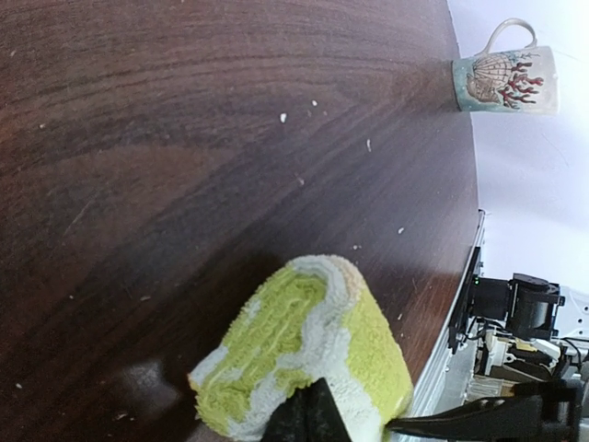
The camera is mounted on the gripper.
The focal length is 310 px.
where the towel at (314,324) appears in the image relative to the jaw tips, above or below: Above.
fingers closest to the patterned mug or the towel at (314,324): The towel.
